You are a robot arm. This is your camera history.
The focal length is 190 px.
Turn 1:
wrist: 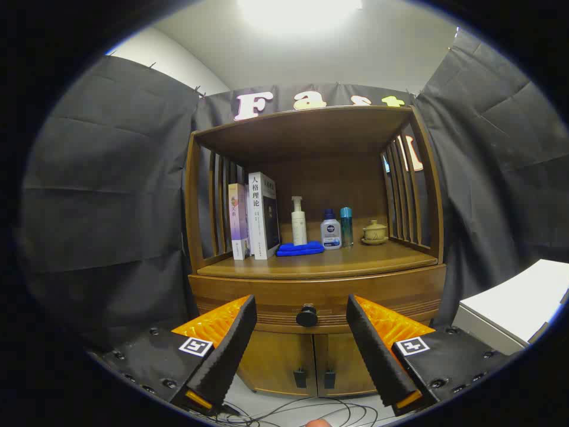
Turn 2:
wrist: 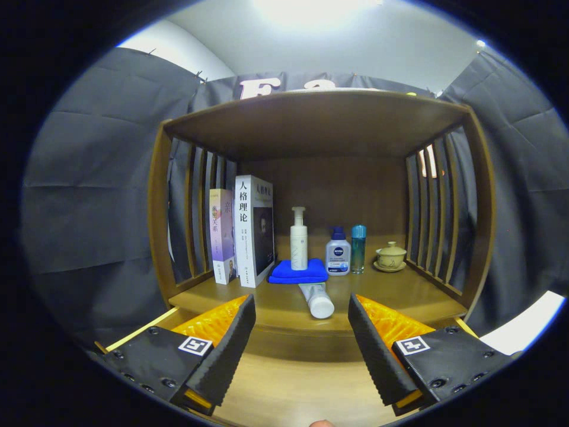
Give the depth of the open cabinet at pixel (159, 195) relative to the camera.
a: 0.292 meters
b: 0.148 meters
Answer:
a
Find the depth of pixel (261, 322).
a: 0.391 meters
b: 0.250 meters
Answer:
b
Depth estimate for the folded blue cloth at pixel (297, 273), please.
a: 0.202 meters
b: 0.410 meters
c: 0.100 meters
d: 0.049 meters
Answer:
b
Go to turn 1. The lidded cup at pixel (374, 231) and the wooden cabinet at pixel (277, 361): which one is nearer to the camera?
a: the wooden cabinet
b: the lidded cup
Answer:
a
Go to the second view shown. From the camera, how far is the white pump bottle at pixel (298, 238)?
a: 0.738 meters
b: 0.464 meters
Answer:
b
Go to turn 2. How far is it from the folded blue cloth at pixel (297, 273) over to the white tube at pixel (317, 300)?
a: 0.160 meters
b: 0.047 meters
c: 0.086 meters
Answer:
a
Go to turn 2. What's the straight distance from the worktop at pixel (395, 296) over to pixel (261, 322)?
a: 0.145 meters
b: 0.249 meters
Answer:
b
